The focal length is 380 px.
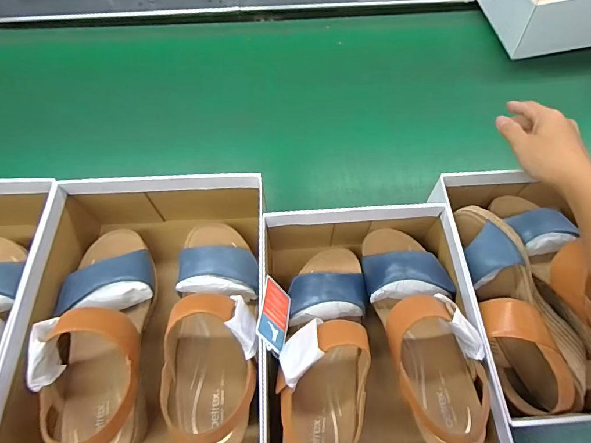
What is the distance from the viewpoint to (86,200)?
0.491 metres

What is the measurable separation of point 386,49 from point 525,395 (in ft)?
1.956

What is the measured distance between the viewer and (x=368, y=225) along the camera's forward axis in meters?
0.471

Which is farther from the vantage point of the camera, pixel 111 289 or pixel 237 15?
pixel 237 15

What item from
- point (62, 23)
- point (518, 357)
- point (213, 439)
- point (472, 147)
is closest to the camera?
point (213, 439)

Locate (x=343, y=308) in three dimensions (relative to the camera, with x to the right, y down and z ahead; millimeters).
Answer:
(53, 94, 421)

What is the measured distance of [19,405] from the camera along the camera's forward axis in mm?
385

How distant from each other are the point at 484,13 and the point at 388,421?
2.428ft

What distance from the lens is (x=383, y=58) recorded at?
700 mm

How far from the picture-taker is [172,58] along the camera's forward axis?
0.651 meters

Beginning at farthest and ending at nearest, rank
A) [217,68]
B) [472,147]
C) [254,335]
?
[217,68], [472,147], [254,335]

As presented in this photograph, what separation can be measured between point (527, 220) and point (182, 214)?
459mm

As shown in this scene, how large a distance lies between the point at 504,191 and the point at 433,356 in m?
0.255

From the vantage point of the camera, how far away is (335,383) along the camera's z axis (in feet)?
1.254

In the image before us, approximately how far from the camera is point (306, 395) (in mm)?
379

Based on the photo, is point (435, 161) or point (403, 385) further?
point (435, 161)

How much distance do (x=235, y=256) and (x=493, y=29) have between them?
0.639 metres

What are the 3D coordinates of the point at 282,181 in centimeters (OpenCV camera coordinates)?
(-1.9, -6.3, 57.8)

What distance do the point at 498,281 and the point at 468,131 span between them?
282 mm

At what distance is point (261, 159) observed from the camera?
609mm

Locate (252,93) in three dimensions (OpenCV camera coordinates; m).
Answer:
(-0.076, -0.231, 0.674)

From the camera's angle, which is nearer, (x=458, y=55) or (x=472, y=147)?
(x=472, y=147)

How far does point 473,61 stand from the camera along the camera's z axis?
66.5 cm
